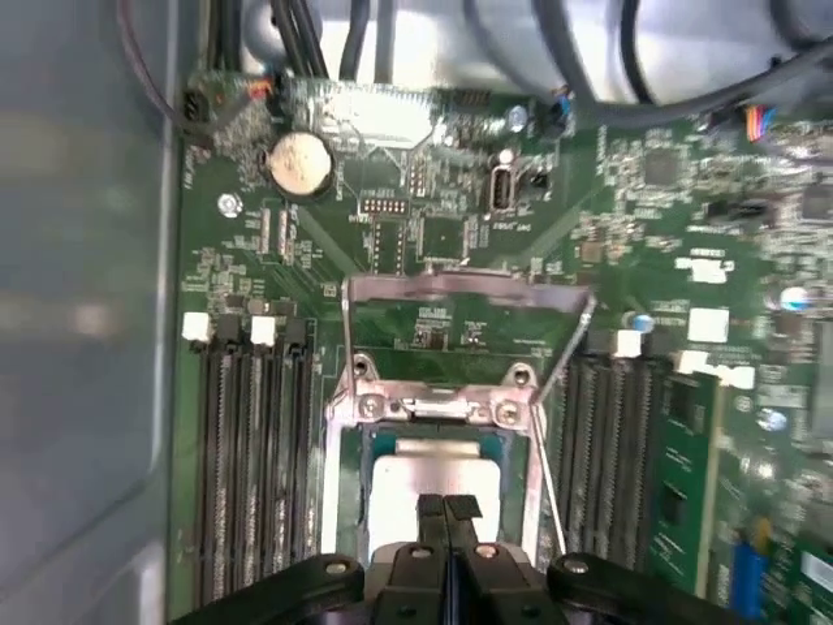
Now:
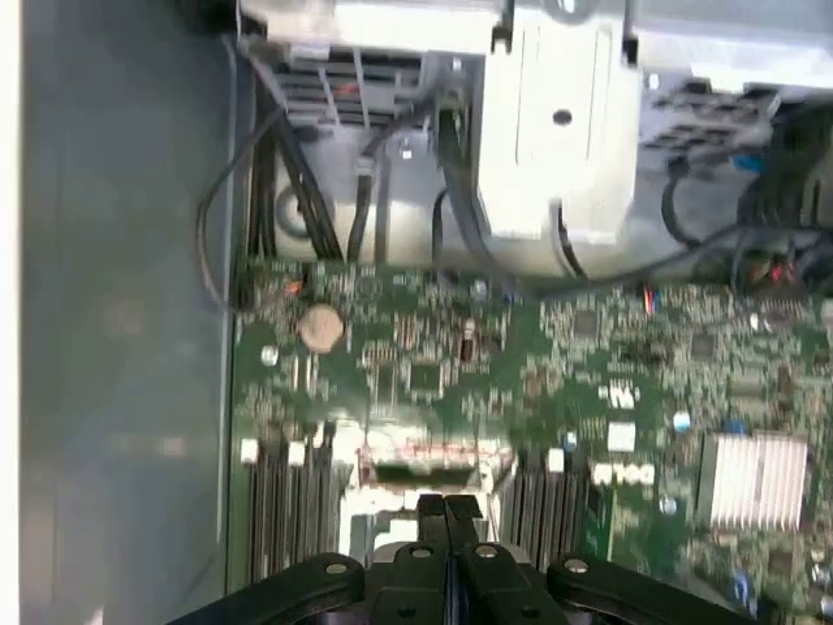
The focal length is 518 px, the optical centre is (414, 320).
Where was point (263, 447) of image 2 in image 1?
[218, 324]
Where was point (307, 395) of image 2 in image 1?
[282, 261]
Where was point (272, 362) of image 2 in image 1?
[233, 215]
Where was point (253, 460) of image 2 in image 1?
[203, 341]
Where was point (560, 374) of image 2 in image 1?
[626, 236]
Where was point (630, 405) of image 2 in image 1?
[720, 280]
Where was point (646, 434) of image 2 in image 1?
[741, 322]
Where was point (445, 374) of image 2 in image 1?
[471, 232]
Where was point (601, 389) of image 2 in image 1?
[681, 260]
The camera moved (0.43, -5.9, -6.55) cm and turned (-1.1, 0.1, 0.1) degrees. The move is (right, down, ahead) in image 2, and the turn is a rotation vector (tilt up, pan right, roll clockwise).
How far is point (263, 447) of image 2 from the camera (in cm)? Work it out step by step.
Same point in image 1: (218, 324)
Lens distortion: small
Without the rotation = (218, 324) rotated by (1.1, -0.1, -0.1) degrees = (217, 314)
Disparity in y = 314 - 447 = -133 px
Pixels from centre = 314 - 320 = -6 px
Depth = (focal length * move down - pixels from centre * move ahead) / disparity = (518 * (-5.9) - (-6) * (-6.55)) / (-133) = (-3056.2 - 39.3) / (-133) = -3095.5 / (-133) = 23.3 cm
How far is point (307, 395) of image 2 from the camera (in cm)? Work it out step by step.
Same point in image 1: (282, 261)
Lens distortion: small
Without the rotation = (282, 261) rotated by (1.1, -0.1, -0.1) degrees = (281, 251)
Disparity in y = 251 - 395 = -144 px
Pixels from centre = 251 - 320 = -69 px
Depth = (focal length * move down - pixels from centre * move ahead) / disparity = (518 * (-5.9) - (-69) * (-6.55)) / (-144) = (-3056.2 - 451.95) / (-144) = -3508.15 / (-144) = 24.4 cm
